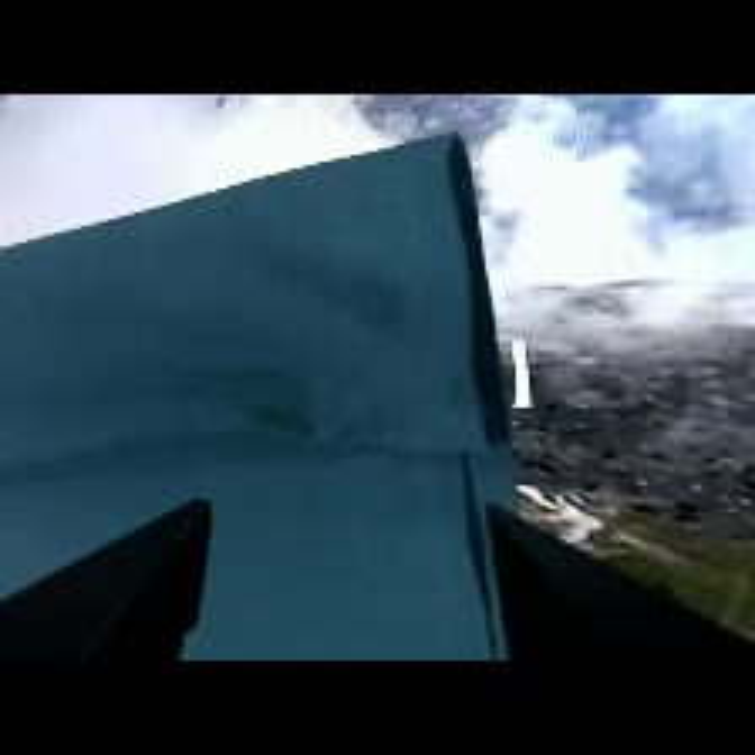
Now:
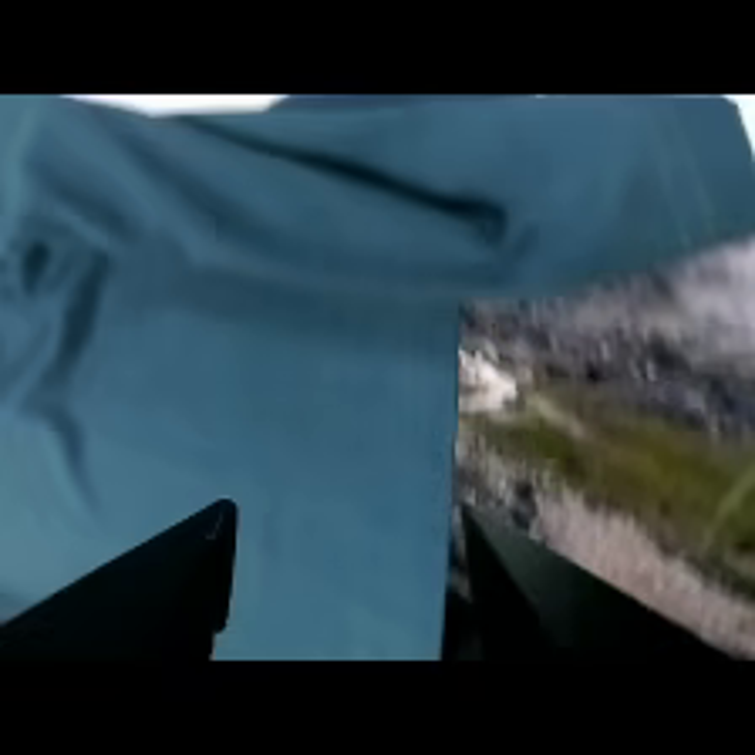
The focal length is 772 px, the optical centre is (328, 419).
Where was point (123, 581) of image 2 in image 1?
on the gripper
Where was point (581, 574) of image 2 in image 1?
on the gripper
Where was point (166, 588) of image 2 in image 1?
on the gripper
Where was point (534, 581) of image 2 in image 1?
on the gripper
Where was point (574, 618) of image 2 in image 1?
on the gripper
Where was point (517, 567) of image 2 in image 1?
on the gripper
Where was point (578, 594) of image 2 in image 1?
on the gripper
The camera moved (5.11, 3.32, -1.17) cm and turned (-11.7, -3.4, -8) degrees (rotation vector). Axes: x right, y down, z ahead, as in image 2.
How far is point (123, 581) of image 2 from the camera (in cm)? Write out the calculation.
Match in image 1: it moves with the camera, so can't triangulate
Estimated depth ≈ 15.0 cm
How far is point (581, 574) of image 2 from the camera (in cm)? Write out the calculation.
Match in image 1: it moves with the camera, so can't triangulate
Estimated depth ≈ 14.8 cm
